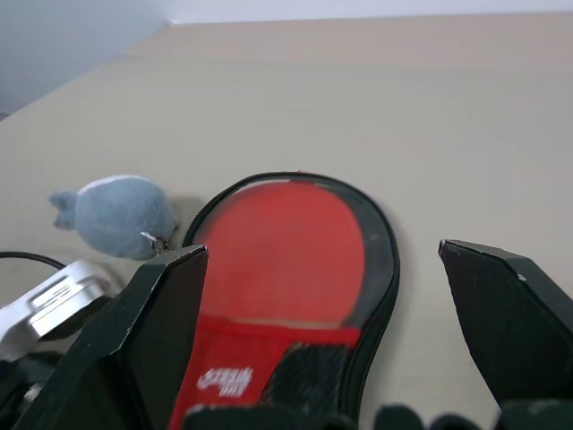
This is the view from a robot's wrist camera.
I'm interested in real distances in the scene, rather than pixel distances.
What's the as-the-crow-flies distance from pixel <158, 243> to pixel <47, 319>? 0.107 metres.
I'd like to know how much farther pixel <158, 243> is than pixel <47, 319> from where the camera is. 0.096 metres.
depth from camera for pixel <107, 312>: 0.065 metres.
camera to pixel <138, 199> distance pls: 0.287 metres.
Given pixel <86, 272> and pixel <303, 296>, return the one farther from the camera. Pixel <303, 296>.
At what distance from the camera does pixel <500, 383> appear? 0.074 metres.
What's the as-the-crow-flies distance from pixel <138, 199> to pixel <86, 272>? 0.090 metres.
